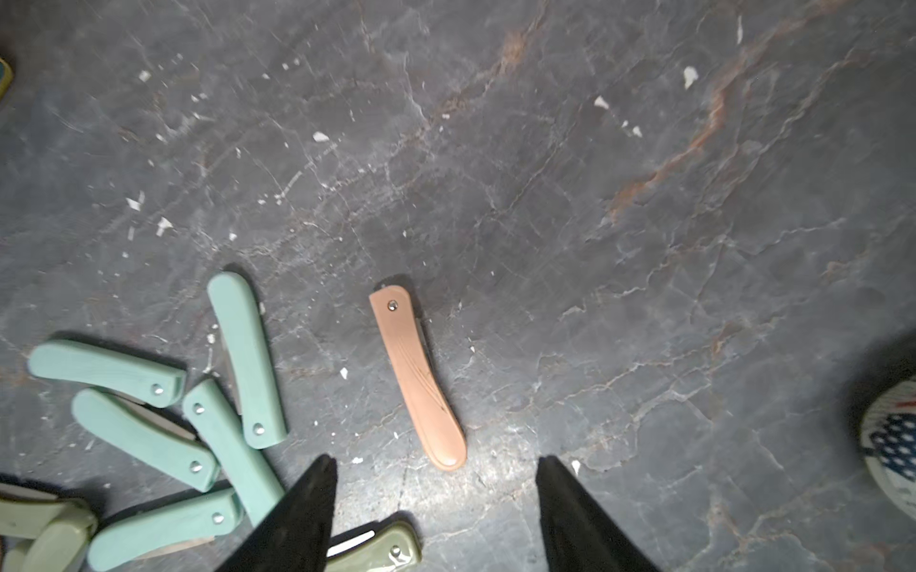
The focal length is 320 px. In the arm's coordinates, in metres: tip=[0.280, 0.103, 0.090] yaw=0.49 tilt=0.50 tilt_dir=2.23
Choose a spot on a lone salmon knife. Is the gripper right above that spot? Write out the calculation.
Lone salmon knife: pixel (417, 376)
Going straight down, the gripper lands at: (456, 387)
Offset right in the image ≈ -0.022 m
Offset up in the image ≈ 0.008 m
Image right, in the arm's axes = (cos(yaw), sin(yaw)) = (cos(0.49), sin(0.49)) = (0.882, 0.471)
Image up, in the arm's axes = (-sin(yaw), cos(yaw)) = (-0.471, 0.882)
Move = offset right × image right + offset up × image up = -0.022 × (0.882, 0.471) + 0.008 × (-0.471, 0.882) = (-0.023, -0.003) m
New position = tip + move = (0.280, 0.103) + (-0.023, -0.003) = (0.257, 0.100) m
Length of the move = √((-0.023)² + (-0.003)²) = 0.023 m
Lined up (within 0.02 m)? 0.023 ≥ 0.02, so no
